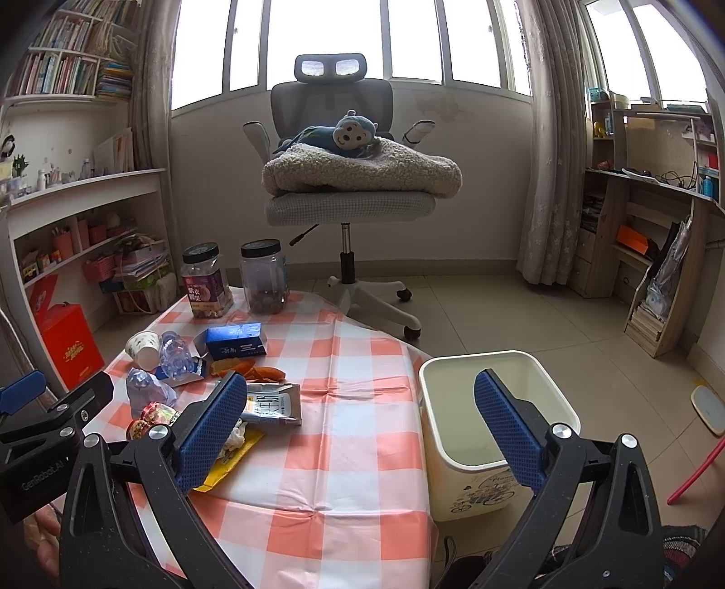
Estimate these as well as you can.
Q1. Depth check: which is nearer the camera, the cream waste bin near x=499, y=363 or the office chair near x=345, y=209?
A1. The cream waste bin.

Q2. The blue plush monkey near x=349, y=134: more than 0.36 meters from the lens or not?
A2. Yes.

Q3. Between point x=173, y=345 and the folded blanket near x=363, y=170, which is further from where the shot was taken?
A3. The folded blanket near x=363, y=170.

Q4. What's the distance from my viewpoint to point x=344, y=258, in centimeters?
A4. Approximately 100 centimeters.

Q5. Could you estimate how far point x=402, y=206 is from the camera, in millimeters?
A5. Approximately 704 millimeters.

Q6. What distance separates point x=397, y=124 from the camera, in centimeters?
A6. Approximately 123 centimeters.

